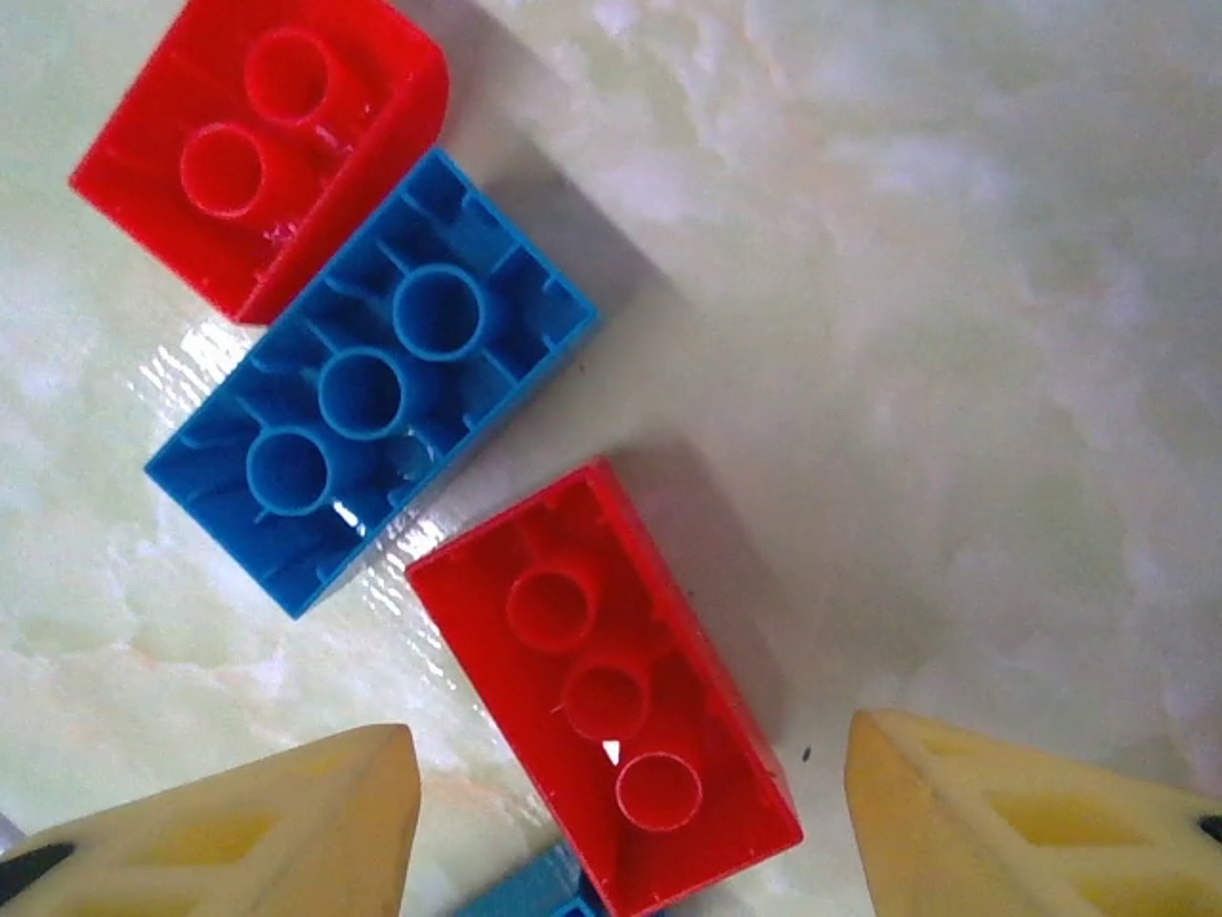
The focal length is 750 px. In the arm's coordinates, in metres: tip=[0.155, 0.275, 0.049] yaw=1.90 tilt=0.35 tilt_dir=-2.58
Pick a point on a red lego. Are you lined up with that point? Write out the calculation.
Red lego: at (558, 606)
Spot straight below the gripper: (640, 693)
Offset right in the picture: about -0.013 m
Offset up in the picture: about 0.012 m
Picture right, in the arm's axes = (cos(yaw), sin(yaw)) = (cos(1.90), sin(1.90)) = (-0.323, 0.946)
Picture up, in the arm's axes = (-sin(yaw), cos(yaw)) = (-0.946, -0.323)
Move = offset right * picture right + offset up * picture up = -0.013 * (-0.323, 0.946) + 0.012 * (-0.946, -0.323) = (-0.007, -0.016) m
New position = tip + move = (0.155, 0.275) + (-0.007, -0.016) = (0.148, 0.259) m
Distance to move = sqrt((-0.007)^2 + (-0.016)^2) = 0.017 m
Lined up (within 0.02 m)? 0.017 < 0.02, so yes
